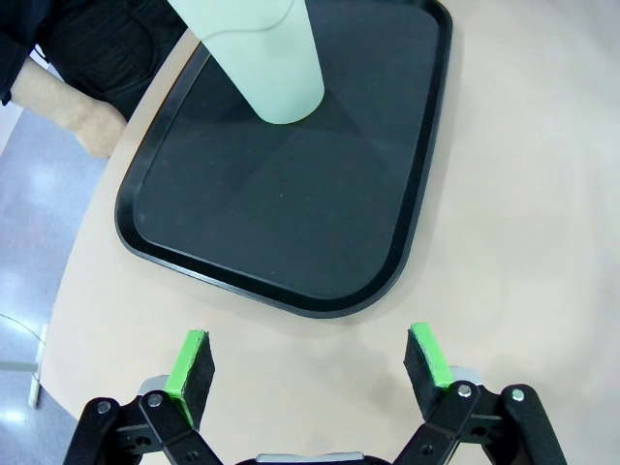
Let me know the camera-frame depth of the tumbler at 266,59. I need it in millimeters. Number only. 215
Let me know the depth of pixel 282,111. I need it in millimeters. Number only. 275
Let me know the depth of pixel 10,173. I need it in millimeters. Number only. 1843
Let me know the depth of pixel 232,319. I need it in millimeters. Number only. 253
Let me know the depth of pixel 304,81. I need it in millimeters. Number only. 251
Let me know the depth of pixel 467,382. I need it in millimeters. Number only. 90
